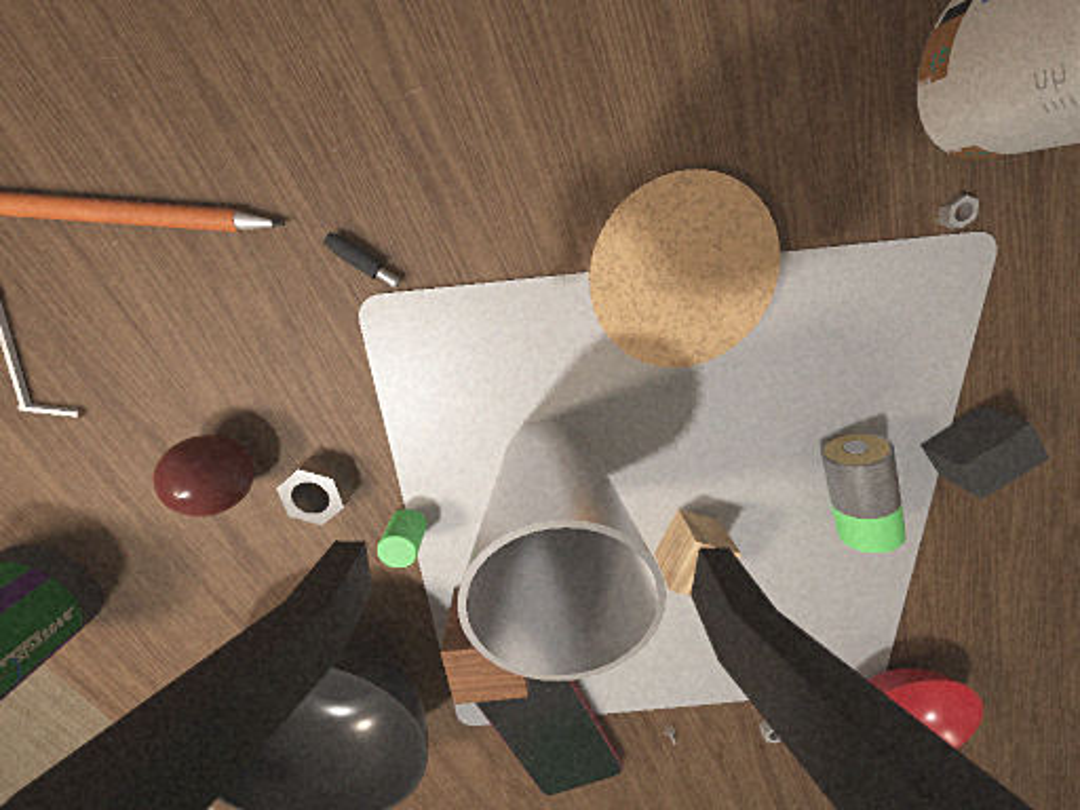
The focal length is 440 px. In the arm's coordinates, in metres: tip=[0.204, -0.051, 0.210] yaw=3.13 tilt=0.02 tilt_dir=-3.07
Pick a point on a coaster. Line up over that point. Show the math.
Coaster: pixel (684, 268)
Spot straight below the gripper: (529, 376)
Gap right in the picture ~ 0.075 m
Gap up in the picture ~ 0.058 m
Picture right, in the arm's axes = (cos(yaw), sin(yaw)) = (cos(3.13), sin(3.13)) = (-1.000, 0.012)
Picture up, in the arm's axes = (-sin(yaw), cos(yaw)) = (-0.012, -1.000)
Move = gap right * picture right + gap up * picture up = 0.075 * (-1.000, 0.012) + 0.058 * (-0.012, -1.000) = (-0.076, -0.057) m
Target = tip + move = (0.204, -0.051) + (-0.076, -0.057) = (0.128, -0.108) m
Distance to move = sqrt((-0.076)**2 + (-0.057)**2) = 0.095 m
Lined up before the move (within 0.02 m)? 0.095 >= 0.02, so no
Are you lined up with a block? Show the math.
Block: pixel (684, 547)
Spot straight below the gripper: (529, 376)
Gap right in the picture ~ 0.090 m
Gap up in the picture ~ -0.094 m
Picture right, in the arm's axes = (cos(yaw), sin(yaw)) = (cos(3.13), sin(3.13)) = (-1.000, 0.012)
Picture up, in the arm's axes = (-sin(yaw), cos(yaw)) = (-0.012, -1.000)
Move = gap right * picture right + gap up * picture up = 0.090 * (-1.000, 0.012) + (-0.094) * (-0.012, -1.000) = (-0.089, 0.095) m
Target = tip + move = (0.204, -0.051) + (-0.089, 0.095) = (0.115, 0.044) m
Distance to move = sqrt((-0.089)**2 + 0.095**2) = 0.130 m
Lined up (within 0.02 m)? 0.130 >= 0.02, so no
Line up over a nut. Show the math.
Nut: pixel (315, 503)
Spot straight below the gripper: (529, 376)
Gap right in the picture ~ -0.125 m
Gap up in the picture ~ -0.077 m
Picture right, in the arm's axes = (cos(yaw), sin(yaw)) = (cos(3.13), sin(3.13)) = (-1.000, 0.012)
Picture up, in the arm's axes = (-sin(yaw), cos(yaw)) = (-0.012, -1.000)
Move = gap right * picture right + gap up * picture up = -0.125 * (-1.000, 0.012) + (-0.077) * (-0.012, -1.000) = (0.126, 0.075) m
Target = tip + move = (0.204, -0.051) + (0.126, 0.075) = (0.330, 0.024) m
Distance to move = sqrt(0.126**2 + 0.075**2) = 0.147 m
Lined up before the move (within 0.02 m)? 0.147 >= 0.02, so no
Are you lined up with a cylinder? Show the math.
Cylinder: pixel (401, 538)
Spot straight below the gripper: (529, 376)
Gap right in the picture ~ -0.069 m
Gap up in the picture ~ -0.087 m
Picture right, in the arm's axes = (cos(yaw), sin(yaw)) = (cos(3.13), sin(3.13)) = (-1.000, 0.012)
Picture up, in the arm's axes = (-sin(yaw), cos(yaw)) = (-0.012, -1.000)
Move = gap right * picture right + gap up * picture up = -0.069 * (-1.000, 0.012) + (-0.087) * (-0.012, -1.000) = (0.070, 0.086) m
Target = tip + move = (0.204, -0.051) + (0.070, 0.086) = (0.274, 0.035) m
Distance to move = sqrt(0.070**2 + 0.086**2) = 0.111 m
Lined up (within 0.02 m)? 0.111 >= 0.02, so no
